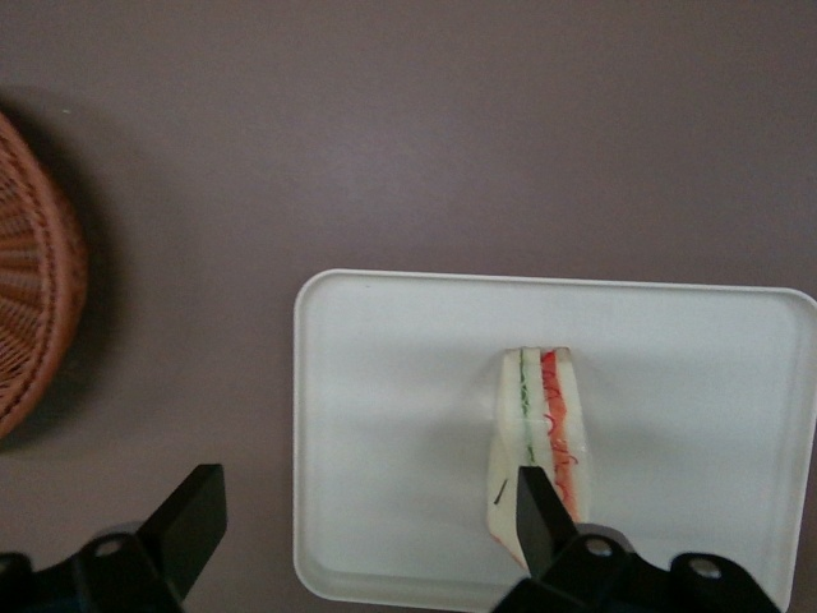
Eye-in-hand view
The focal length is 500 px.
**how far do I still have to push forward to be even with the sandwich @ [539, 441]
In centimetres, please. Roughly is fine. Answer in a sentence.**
In the pointing direction, the distance still to close between the jaws and the sandwich @ [539, 441] is 14 centimeters.

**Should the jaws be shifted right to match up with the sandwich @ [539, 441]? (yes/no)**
Yes.

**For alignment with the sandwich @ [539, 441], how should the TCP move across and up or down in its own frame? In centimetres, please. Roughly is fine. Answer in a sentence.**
To center the sandwich @ [539, 441] on the tool axis, the gripper moves 9 centimeters to the right and 5 centimeters down.

